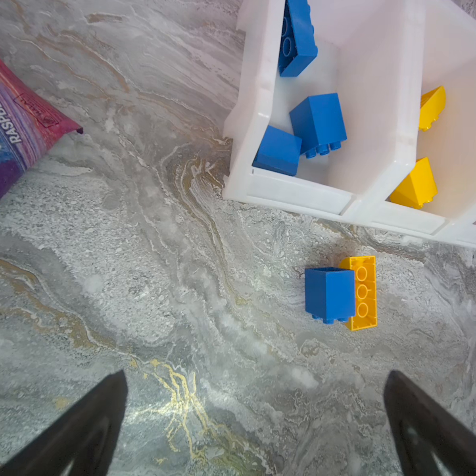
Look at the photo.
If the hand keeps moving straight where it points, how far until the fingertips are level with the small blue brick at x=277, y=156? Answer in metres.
About 0.17m.
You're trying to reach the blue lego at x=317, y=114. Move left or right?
Right.
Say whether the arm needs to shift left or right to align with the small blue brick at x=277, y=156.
Right.
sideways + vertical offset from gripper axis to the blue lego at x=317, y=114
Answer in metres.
Right: 0.05m; up: 0.07m.
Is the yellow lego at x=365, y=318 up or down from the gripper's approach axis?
Down.
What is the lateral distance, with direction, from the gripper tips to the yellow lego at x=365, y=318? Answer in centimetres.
Right: 11cm.
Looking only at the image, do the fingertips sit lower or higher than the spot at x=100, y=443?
Higher.
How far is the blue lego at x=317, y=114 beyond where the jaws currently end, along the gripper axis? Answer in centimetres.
About 18cm.
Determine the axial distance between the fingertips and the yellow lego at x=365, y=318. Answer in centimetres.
About 14cm.
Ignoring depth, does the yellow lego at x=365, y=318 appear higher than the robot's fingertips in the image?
Yes.
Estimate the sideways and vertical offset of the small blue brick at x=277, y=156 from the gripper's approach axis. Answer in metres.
Right: 0.02m; up: 0.04m.
